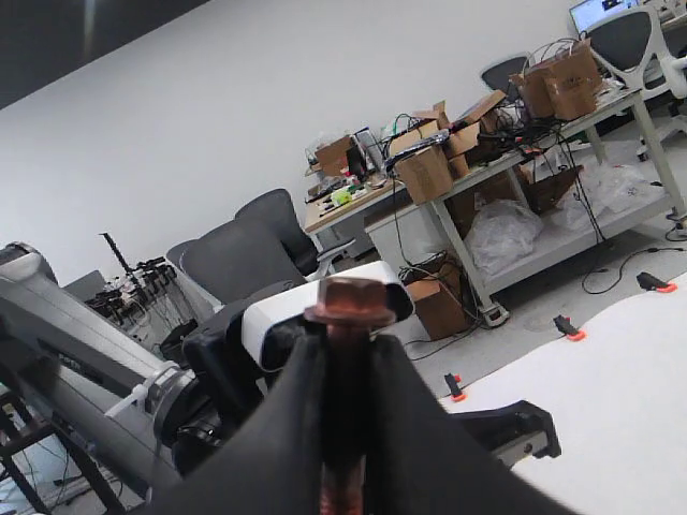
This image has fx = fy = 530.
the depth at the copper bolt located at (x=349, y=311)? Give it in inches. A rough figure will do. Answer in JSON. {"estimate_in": 4}
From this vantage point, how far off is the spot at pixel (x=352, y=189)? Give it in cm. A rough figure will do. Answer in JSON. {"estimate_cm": 312}
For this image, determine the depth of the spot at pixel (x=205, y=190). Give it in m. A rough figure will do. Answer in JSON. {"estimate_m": 3.66}
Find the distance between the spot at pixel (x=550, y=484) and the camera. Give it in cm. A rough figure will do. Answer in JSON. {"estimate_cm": 47}
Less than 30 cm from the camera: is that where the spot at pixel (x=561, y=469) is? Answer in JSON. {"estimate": false}
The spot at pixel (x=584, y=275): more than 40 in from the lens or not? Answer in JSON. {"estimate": true}
